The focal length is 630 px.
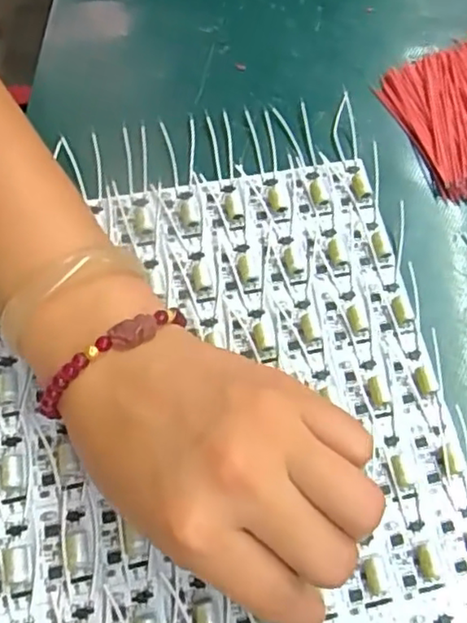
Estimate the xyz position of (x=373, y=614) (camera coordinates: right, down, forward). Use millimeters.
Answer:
(56, 118, 254)

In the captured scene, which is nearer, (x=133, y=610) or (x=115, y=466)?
(x=115, y=466)

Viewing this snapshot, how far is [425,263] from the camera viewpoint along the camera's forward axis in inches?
12.11

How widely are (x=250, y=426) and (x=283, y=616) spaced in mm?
64

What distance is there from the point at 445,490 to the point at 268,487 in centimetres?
10.6

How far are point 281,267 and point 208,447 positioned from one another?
12.5cm

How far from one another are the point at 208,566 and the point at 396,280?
16.4 centimetres

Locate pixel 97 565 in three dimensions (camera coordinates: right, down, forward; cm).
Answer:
(-5.3, 9.9, 26.2)

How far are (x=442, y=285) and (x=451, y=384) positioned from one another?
1.98 inches

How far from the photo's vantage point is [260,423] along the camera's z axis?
0.21 metres

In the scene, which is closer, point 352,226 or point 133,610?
point 133,610

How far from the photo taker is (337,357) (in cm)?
29.1

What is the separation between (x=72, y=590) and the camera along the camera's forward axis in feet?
0.85

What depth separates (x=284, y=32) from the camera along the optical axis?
365 mm

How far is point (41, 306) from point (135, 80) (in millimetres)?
171

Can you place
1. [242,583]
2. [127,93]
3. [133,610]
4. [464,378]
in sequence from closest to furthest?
[242,583] → [133,610] → [464,378] → [127,93]

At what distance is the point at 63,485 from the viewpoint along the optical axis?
27.3 centimetres

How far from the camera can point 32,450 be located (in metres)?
0.28

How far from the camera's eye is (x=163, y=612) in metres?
0.26

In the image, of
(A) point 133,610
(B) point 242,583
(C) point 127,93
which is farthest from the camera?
(C) point 127,93

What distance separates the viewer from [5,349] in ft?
0.97

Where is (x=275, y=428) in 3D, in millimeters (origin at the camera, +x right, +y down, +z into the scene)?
(14, 38, 212)

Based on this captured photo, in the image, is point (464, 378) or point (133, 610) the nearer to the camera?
point (133, 610)
